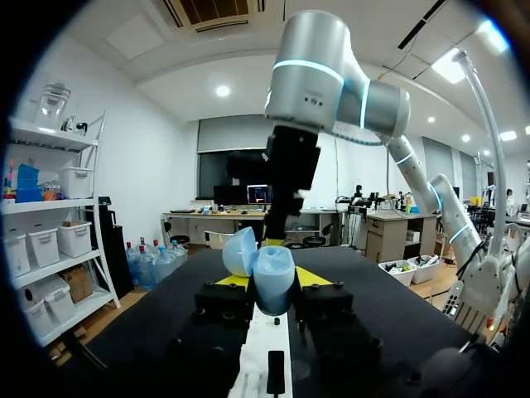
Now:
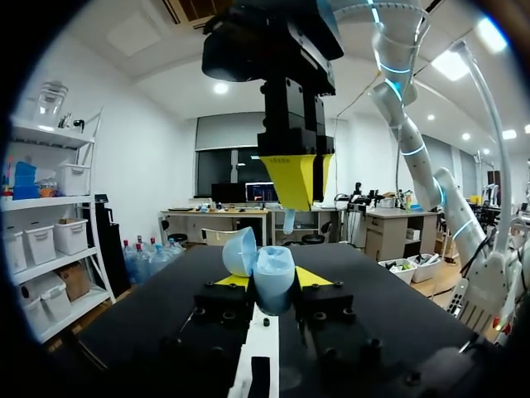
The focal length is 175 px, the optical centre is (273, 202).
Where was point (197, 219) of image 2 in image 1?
[199, 221]
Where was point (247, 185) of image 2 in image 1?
[248, 187]
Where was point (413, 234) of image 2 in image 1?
[413, 235]
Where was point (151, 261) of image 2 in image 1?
[154, 263]
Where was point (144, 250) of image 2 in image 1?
[147, 252]
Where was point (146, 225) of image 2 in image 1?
[148, 227]
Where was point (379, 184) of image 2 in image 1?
[380, 186]
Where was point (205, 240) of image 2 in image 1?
[208, 242]
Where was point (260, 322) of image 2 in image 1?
[271, 322]
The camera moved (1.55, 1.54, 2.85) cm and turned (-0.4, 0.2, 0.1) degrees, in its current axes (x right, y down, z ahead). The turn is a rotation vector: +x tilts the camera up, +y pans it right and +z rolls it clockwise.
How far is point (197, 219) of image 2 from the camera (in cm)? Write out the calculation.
Same point in image 1: (199, 221)
Lens distortion: small
With the camera's turn undone = (199, 221) rotated by (0.4, -0.2, -0.1) degrees = (198, 220)
Disparity in x = 198 - 197 = 1 px, too small to triangulate
Estimated depth ≈ 290.9 cm
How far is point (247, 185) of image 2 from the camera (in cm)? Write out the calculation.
Same point in image 1: (248, 187)
Lens distortion: small
With the camera's turn undone = (248, 187) rotated by (0.4, -0.2, -0.1) degrees = (247, 186)
Disparity in y = 186 - 185 = 1 px, too small to triangulate
Estimated depth ≈ 281.4 cm
